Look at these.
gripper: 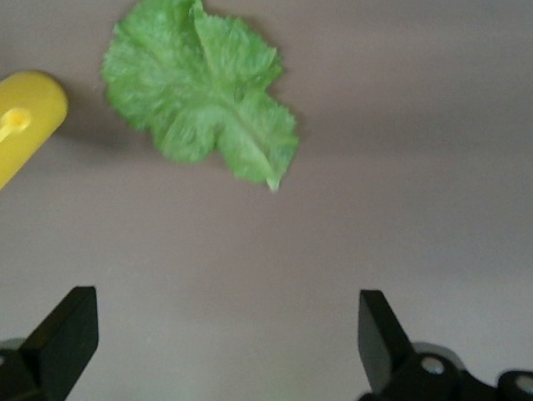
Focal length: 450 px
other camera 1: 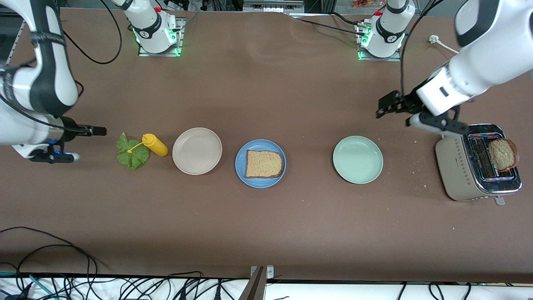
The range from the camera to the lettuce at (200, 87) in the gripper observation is 309 millimetres.
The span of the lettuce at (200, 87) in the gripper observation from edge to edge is 153 millimetres.
